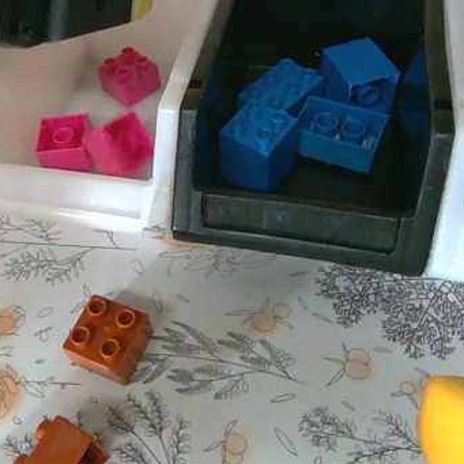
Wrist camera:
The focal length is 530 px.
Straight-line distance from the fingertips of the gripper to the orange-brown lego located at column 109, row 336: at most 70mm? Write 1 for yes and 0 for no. 0
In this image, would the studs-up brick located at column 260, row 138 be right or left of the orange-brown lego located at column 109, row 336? right
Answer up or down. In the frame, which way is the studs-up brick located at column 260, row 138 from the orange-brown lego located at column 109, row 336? up
